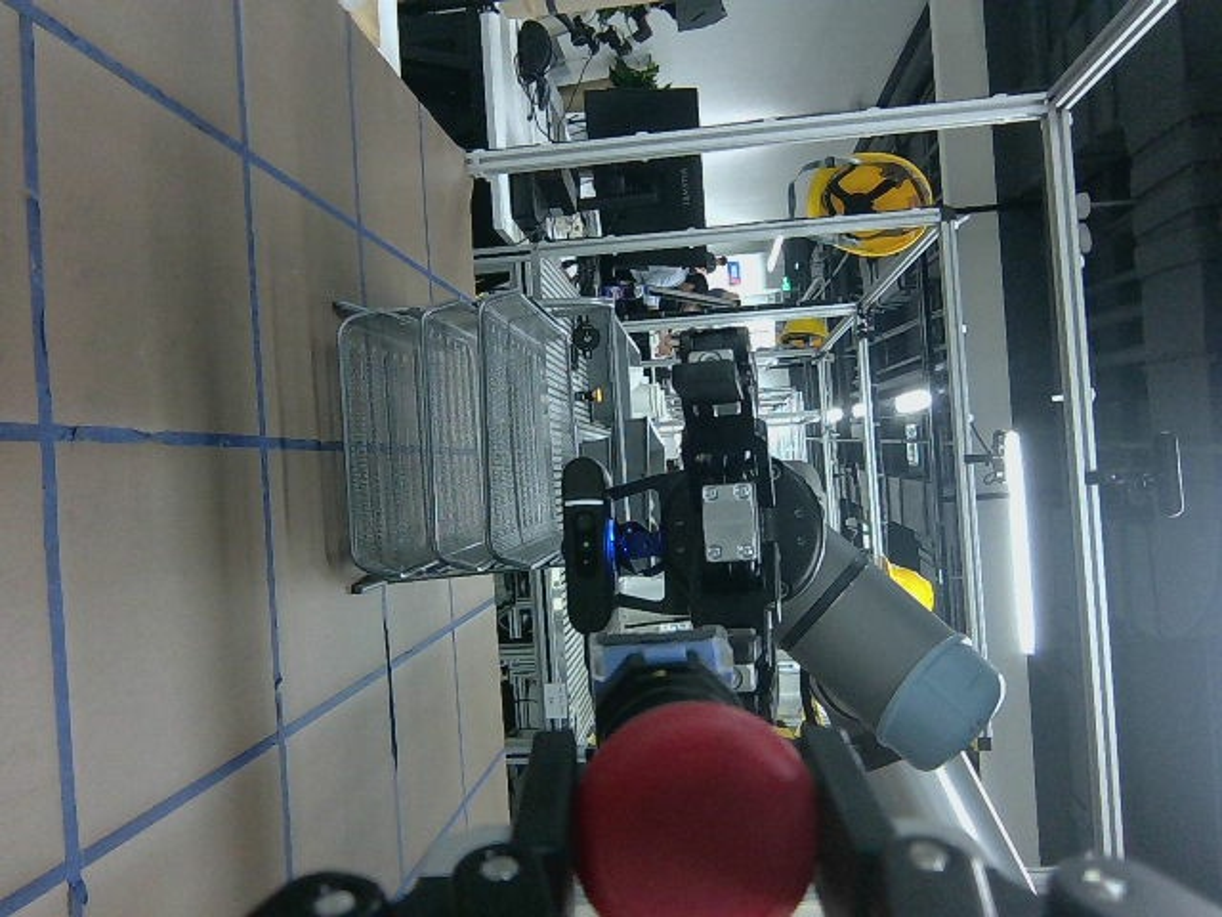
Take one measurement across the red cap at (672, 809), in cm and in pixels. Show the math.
Actual span ≈ 3.4 cm
Edges: (577, 809), (816, 809)
Span in pixels = 816 - 577 = 239 px
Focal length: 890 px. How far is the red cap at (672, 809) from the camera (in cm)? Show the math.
Depth = focal length · actual span / span in pixels = 890 · 3.4 / 239 = 12.7 cm
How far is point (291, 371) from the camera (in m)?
0.786
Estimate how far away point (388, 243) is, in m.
1.052
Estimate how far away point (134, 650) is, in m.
0.553
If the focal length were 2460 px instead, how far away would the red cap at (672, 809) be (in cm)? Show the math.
Depth = focal length · actual span / span in pixels = 2460 · 3.4 / 239 = 35.0 cm
